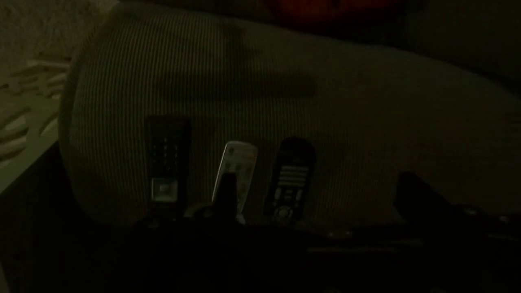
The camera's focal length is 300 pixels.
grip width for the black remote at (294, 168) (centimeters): 5.5
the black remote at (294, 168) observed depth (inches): 15.4
